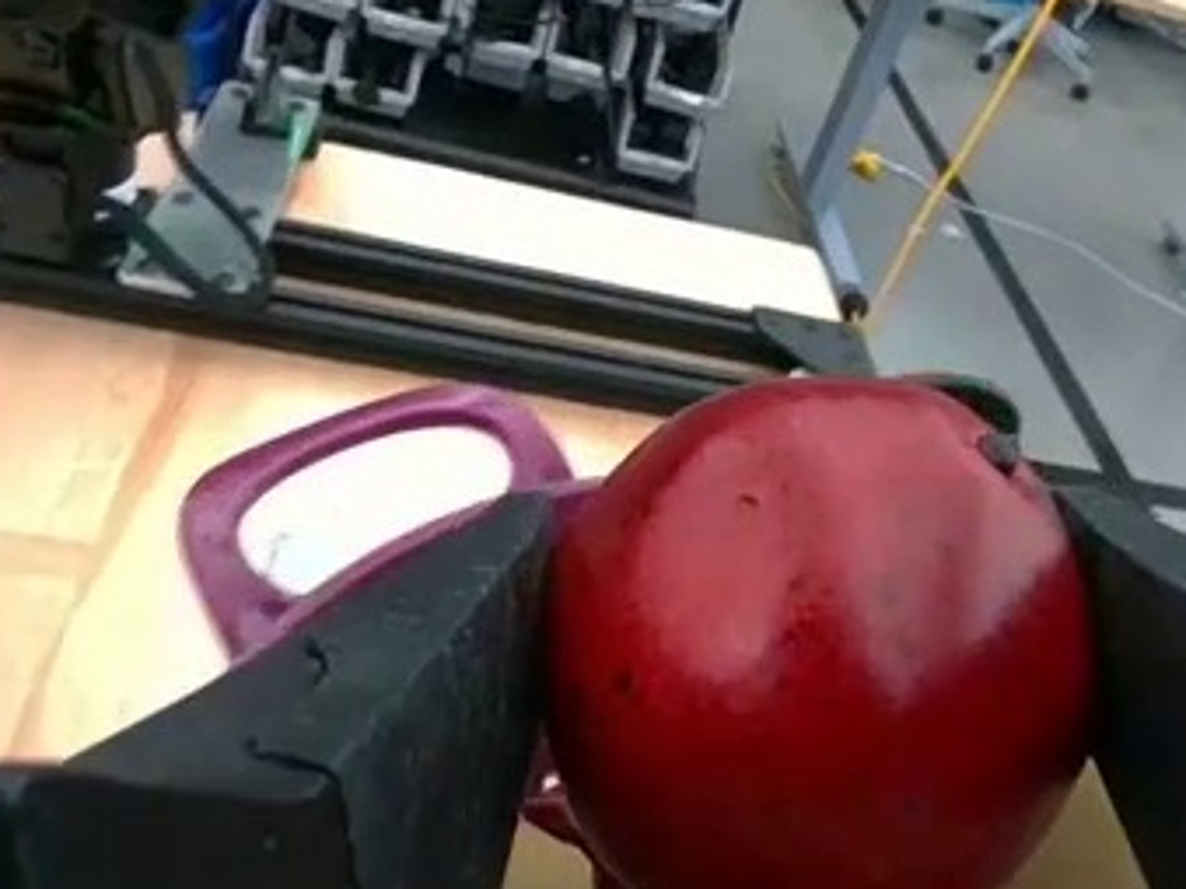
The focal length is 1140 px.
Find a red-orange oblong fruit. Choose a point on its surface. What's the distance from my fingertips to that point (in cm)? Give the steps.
Where the fingertips would meet: at (795, 532), depth ≈ 10.9 cm
Red-orange oblong fruit: at (823, 621), depth ≈ 8.4 cm
Ahead = object depth - fingertip depth = 8.4 - 10.9 = -2.5 cm
Right of the fingertips ≈ 0.0 cm
Down from the fingertips ≈ 0.2 cm
Total distance = sqrt(ahead^2 + right^2 + down^2) = sqrt((-2.5)^2 + 0.0^2 + 0.2^2) = 2.5 cm
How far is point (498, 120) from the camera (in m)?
2.20
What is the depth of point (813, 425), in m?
0.09
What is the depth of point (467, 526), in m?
0.10
